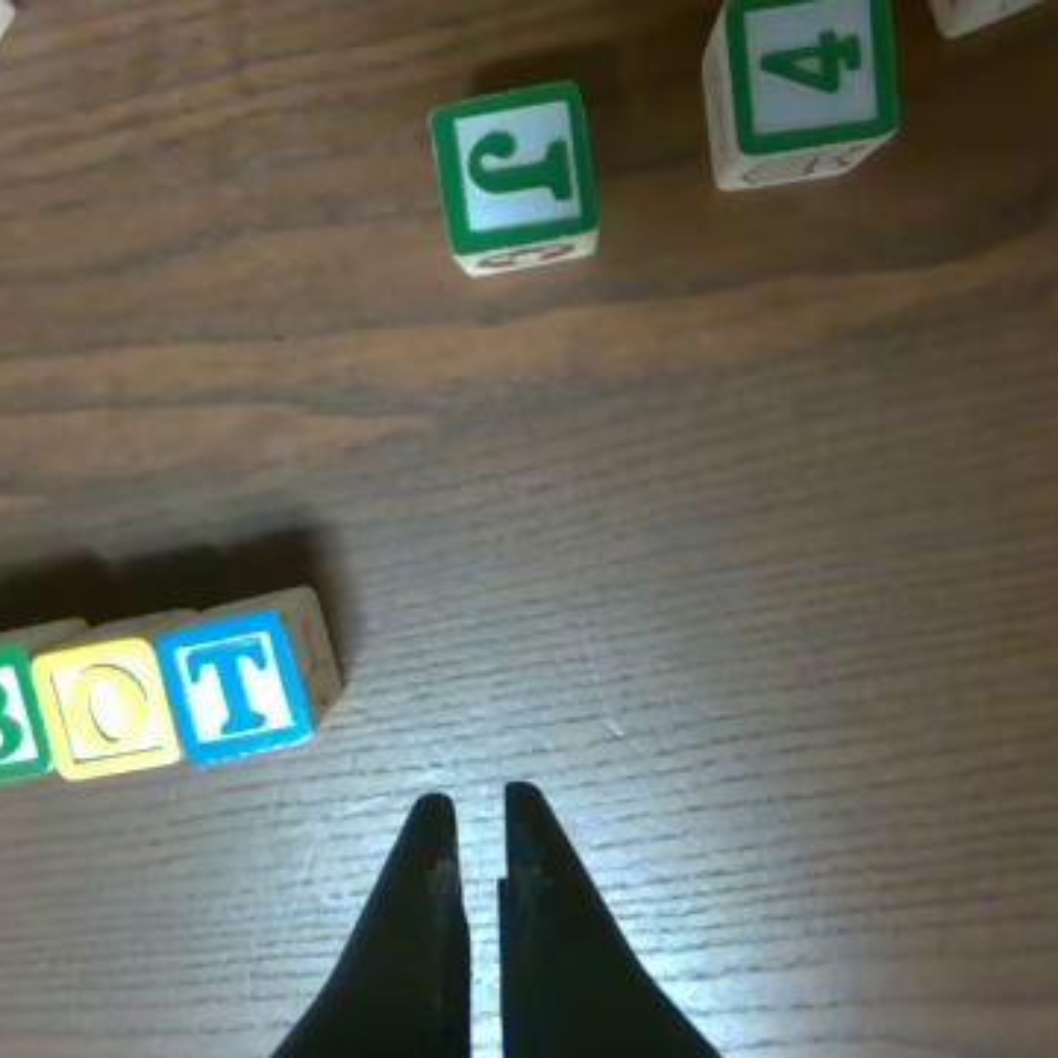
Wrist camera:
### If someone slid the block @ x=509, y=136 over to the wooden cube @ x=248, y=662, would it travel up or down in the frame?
Down.

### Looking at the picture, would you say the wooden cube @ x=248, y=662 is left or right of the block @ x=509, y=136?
Left.

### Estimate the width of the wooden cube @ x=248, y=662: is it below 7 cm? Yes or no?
Yes.

